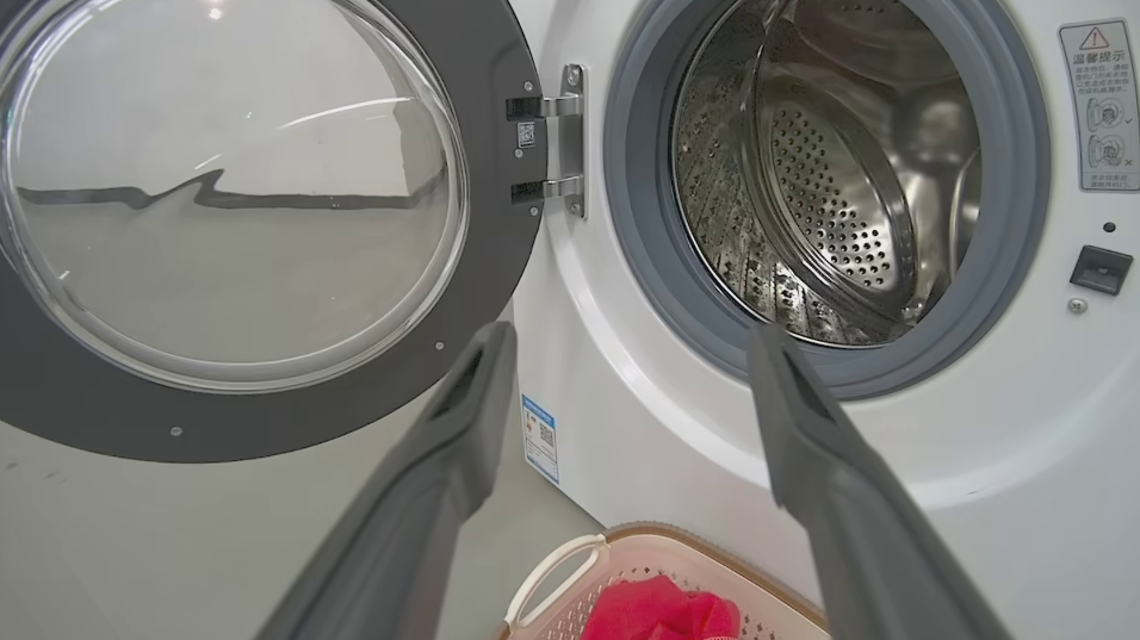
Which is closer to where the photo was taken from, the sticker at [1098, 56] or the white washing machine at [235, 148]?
The nearer one is the sticker.
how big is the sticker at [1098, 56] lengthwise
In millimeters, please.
Roughly 81 mm.
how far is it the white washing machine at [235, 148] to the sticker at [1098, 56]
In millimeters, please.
Estimated: 481 mm.
